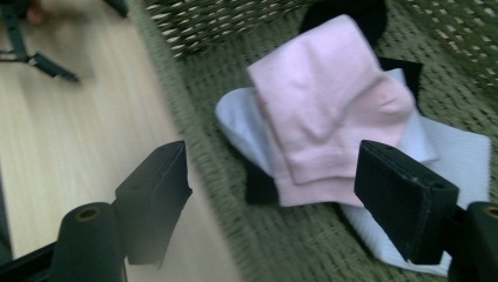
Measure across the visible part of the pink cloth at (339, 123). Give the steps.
Real span: about 12.7 cm
Opposite edges: (317, 29), (359, 205)
Apparent span = sqrt((359 - 317)^2 + (205 - 29)^2) = 181 px
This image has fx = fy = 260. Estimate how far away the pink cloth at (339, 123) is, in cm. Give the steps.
Depth = focal length * real span / apparent span = 260 * 12.7 / 181 = 18.2 cm
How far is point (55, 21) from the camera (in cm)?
30.6
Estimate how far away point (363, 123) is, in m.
0.18
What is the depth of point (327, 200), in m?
0.19
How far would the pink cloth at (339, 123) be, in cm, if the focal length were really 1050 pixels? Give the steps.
Depth = focal length * real span / apparent span = 1050 * 12.7 / 181 = 73.7 cm
